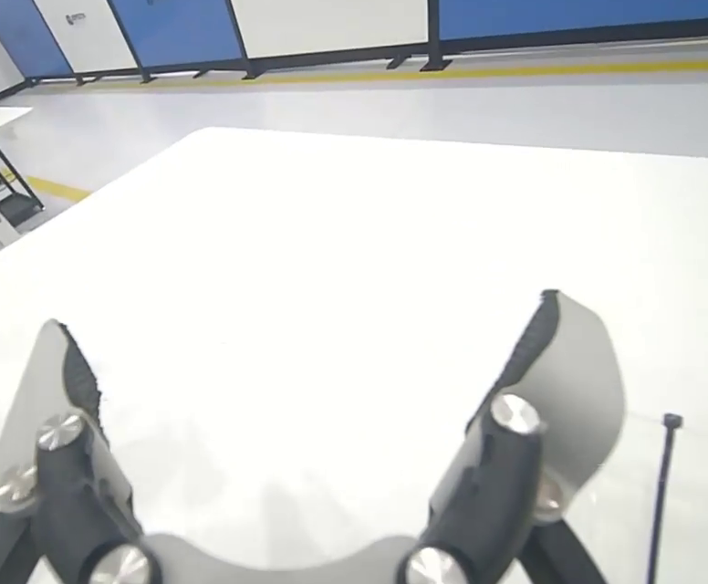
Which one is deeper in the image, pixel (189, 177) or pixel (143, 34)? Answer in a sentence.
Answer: For pixel (143, 34) versus pixel (189, 177), the deeper object is pixel (143, 34).
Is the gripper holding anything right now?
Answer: No, its fingers are open with nothing between them.
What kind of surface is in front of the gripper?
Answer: A plain white tabletop.
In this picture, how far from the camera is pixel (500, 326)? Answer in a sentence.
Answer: From where the picture was taken, pixel (500, 326) is about 265 millimeters away.
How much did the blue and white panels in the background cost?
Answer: Can't tell from the photo.
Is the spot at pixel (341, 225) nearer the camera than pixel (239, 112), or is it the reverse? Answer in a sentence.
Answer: In the comparison between the spot at pixel (341, 225) and pixel (239, 112), the closer to the camera is the spot at pixel (341, 225).
